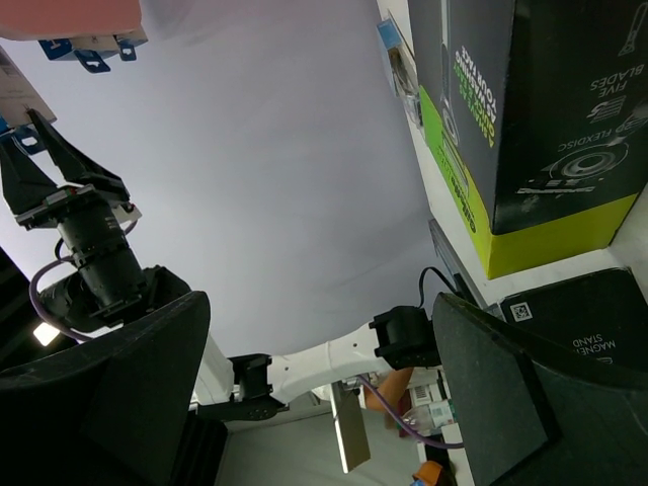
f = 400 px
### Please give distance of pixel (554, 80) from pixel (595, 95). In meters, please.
0.015m

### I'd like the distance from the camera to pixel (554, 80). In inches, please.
3.7in

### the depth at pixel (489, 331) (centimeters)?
9.8cm

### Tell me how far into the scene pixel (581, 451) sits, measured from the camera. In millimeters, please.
63mm

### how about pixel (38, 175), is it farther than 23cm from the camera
yep

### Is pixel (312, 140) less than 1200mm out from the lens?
yep

